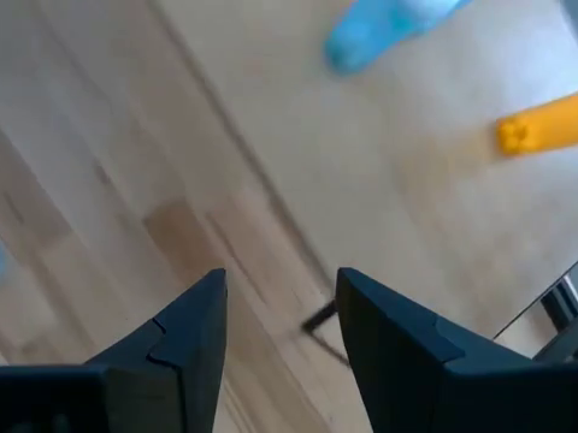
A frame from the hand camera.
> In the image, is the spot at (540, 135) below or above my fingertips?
above
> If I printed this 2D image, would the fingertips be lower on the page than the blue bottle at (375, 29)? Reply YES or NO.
YES
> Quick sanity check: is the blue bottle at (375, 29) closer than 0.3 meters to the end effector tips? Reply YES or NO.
YES
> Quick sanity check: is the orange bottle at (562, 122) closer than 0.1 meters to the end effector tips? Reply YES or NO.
NO
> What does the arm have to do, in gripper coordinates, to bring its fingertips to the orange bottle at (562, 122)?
0.129 meters to the right; 0.035 meters up; 0.081 meters forward
